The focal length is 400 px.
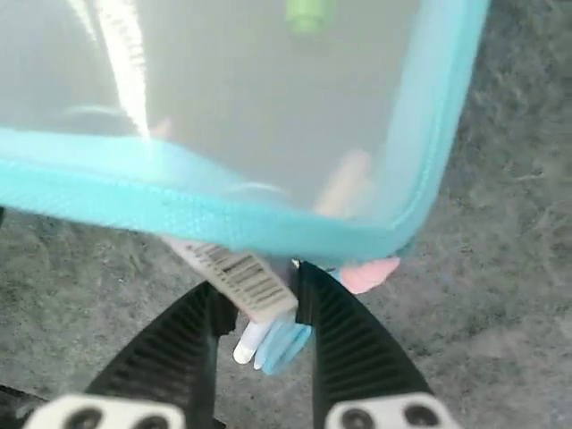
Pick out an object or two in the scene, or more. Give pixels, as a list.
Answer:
- pouch (269, 108)

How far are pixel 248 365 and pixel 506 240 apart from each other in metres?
0.166

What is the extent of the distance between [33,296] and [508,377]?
28.8cm

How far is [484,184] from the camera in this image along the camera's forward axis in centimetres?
20.2

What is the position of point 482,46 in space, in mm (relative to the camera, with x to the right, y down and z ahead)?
(83, -74, 179)

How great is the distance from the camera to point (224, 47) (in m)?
0.171

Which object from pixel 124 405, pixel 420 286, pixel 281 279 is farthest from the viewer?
pixel 420 286

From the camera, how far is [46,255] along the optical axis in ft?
0.730

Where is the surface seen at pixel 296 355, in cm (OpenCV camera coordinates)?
(0.2, 8.6, 24.7)

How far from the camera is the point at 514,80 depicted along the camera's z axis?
0.183m

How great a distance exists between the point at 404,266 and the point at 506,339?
0.264ft

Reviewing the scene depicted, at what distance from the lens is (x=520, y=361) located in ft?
0.802

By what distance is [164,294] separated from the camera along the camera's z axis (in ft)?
0.757

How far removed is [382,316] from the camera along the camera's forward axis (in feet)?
0.768

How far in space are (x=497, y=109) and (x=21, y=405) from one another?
1.097 feet

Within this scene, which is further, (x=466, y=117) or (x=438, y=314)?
(x=438, y=314)

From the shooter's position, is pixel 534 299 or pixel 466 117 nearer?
pixel 466 117

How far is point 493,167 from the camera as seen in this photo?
0.651 feet
